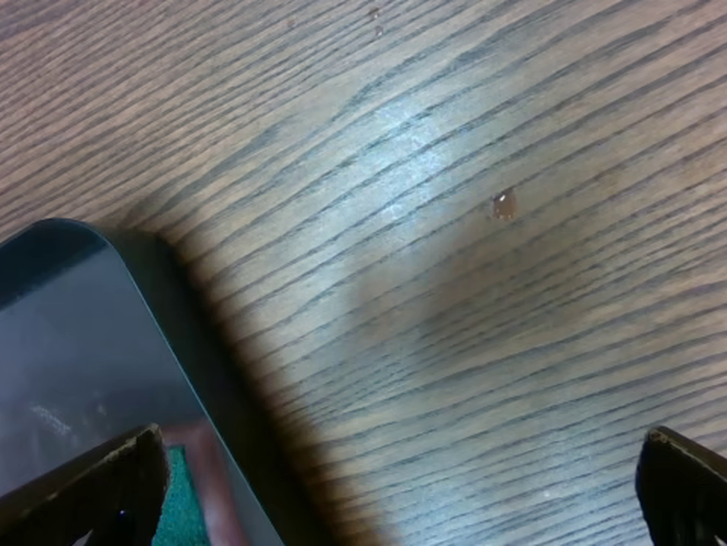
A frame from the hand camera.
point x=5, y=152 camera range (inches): 8.8
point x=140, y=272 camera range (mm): 179
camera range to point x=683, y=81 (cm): 16.9
